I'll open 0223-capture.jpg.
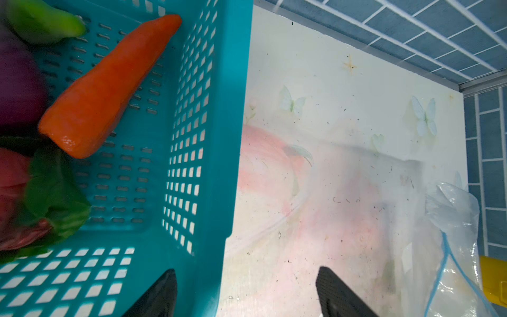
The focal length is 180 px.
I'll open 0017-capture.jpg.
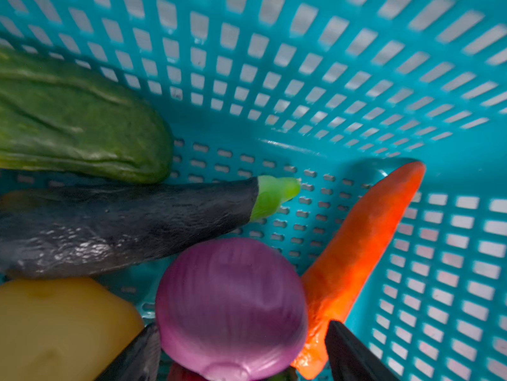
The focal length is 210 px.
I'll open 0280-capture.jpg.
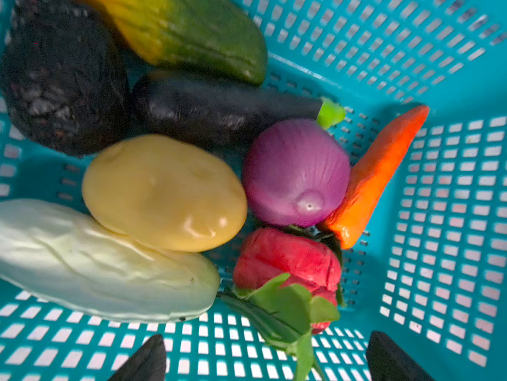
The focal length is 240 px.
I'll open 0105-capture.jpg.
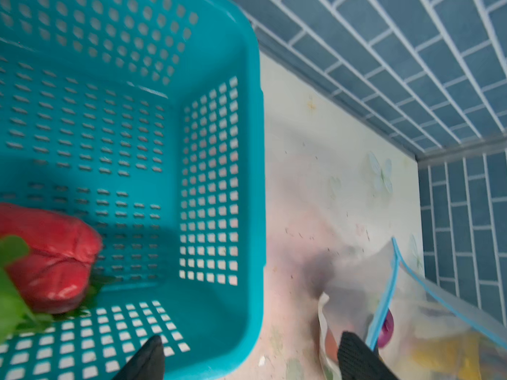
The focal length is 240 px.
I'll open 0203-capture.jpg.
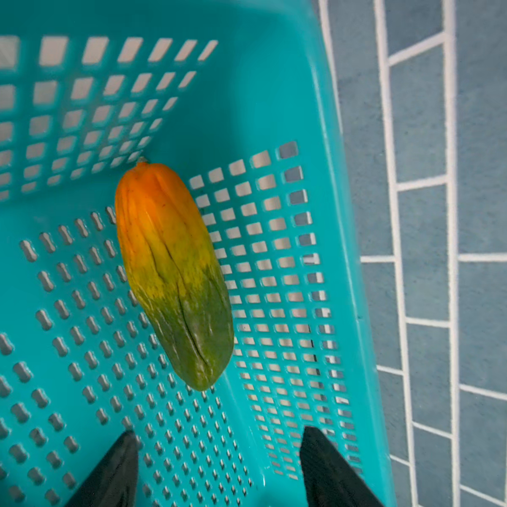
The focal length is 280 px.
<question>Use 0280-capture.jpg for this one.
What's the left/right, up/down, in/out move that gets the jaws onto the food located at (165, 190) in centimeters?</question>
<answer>left by 5.0 centimeters, up by 3.7 centimeters and forward by 5.3 centimeters</answer>
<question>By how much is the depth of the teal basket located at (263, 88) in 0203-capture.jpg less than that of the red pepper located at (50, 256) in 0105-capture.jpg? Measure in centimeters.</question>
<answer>3.0 centimeters</answer>
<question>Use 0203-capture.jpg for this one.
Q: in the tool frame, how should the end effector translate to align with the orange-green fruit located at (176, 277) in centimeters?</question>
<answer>left by 2.0 centimeters and up by 2.3 centimeters</answer>
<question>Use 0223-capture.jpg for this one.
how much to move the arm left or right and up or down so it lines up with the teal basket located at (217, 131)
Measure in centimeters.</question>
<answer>left by 1.6 centimeters and up by 6.2 centimeters</answer>
